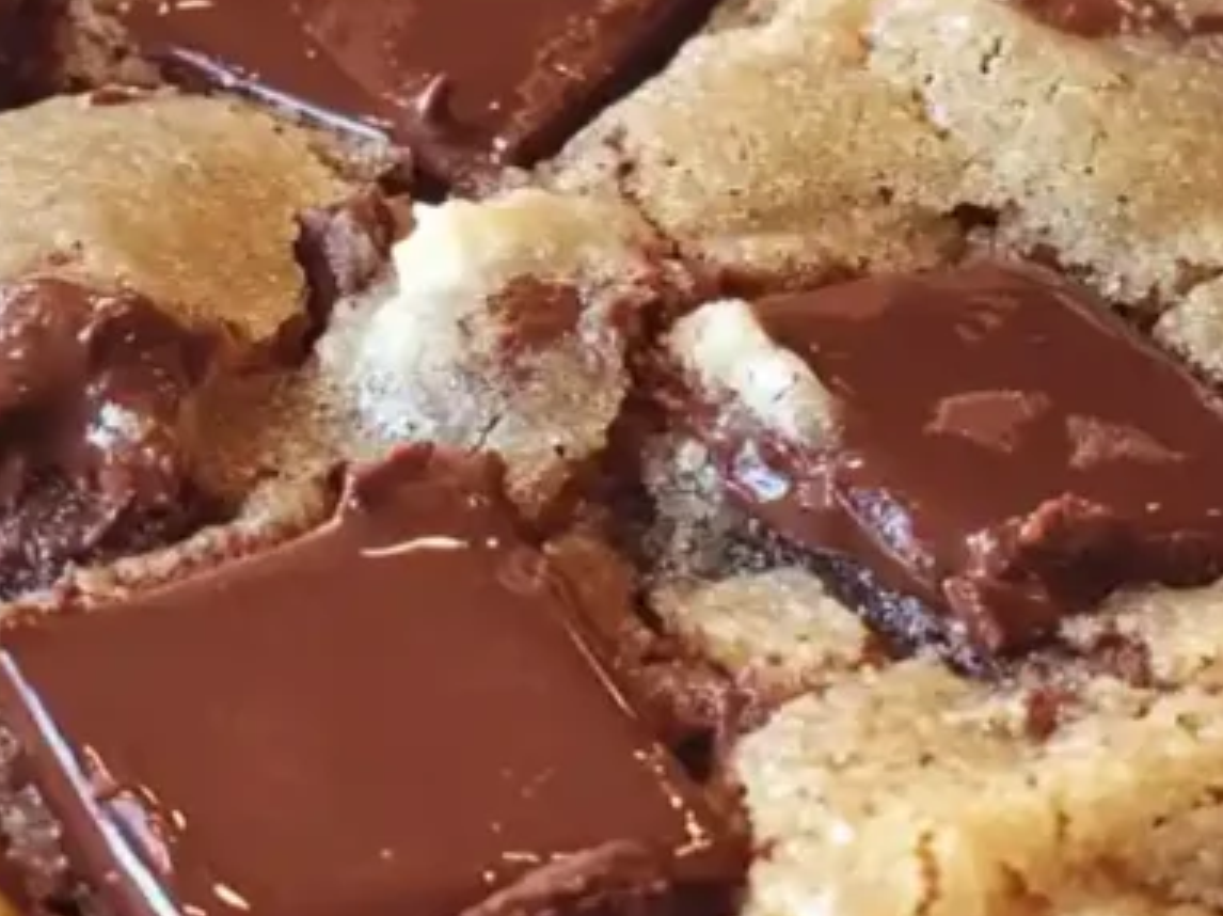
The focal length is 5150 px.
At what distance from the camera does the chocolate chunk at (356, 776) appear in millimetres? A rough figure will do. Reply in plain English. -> 178 mm.
